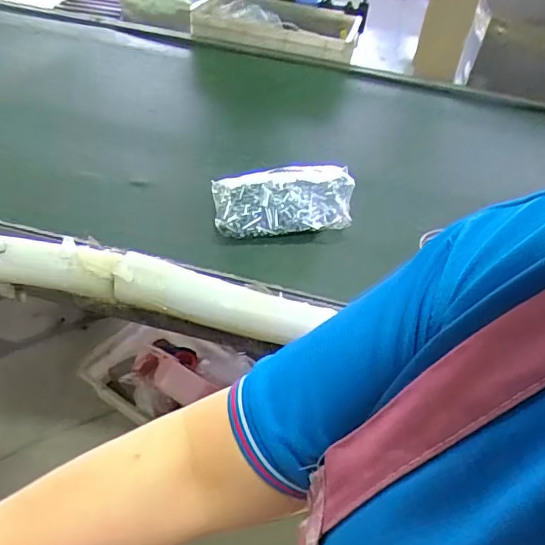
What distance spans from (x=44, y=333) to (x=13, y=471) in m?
0.69

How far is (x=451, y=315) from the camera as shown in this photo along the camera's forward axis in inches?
9.27

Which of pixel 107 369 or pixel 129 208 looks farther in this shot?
pixel 107 369

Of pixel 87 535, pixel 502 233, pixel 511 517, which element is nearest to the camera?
pixel 511 517

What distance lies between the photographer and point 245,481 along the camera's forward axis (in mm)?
322

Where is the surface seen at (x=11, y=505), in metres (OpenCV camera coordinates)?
(-0.155, 0.139, 0.308)

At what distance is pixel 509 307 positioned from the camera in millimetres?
220

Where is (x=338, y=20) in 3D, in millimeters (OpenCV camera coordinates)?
(251, -965, 1983)

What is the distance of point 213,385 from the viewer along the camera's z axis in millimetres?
1648

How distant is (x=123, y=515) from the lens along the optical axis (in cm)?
30.5

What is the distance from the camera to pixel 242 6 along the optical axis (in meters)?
1.87

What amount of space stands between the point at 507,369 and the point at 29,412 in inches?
70.66

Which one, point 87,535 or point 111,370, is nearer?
point 87,535

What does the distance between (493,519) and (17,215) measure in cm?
115.3

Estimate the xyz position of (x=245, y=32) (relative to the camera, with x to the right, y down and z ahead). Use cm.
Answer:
(-9.0, -81.1, 175.1)

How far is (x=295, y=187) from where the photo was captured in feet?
3.27

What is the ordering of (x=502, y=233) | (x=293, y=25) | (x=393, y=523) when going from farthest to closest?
1. (x=293, y=25)
2. (x=502, y=233)
3. (x=393, y=523)

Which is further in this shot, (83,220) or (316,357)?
(83,220)

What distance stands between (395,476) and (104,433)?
5.288 ft

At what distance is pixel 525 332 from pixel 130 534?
0.25m

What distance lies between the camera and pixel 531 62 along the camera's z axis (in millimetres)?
1694

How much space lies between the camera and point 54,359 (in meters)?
1.84

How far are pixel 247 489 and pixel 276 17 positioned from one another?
198.9 cm
